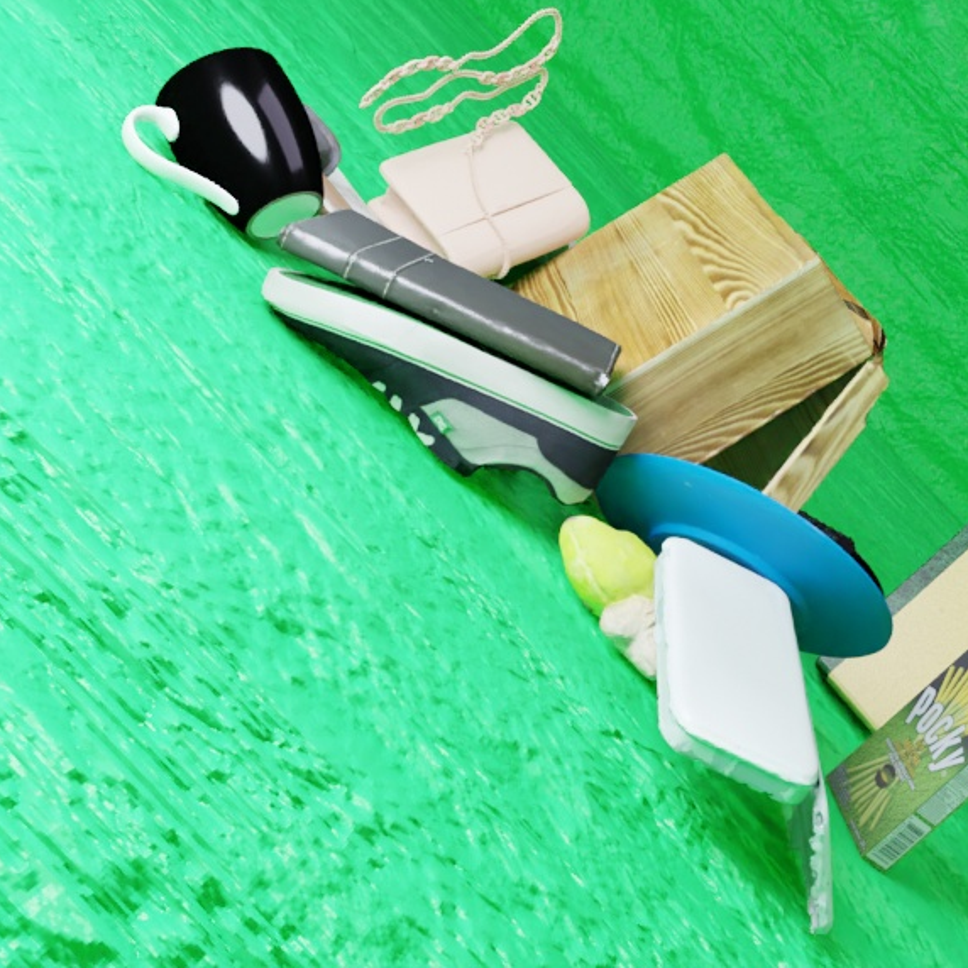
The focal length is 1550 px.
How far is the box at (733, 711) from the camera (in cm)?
89.3
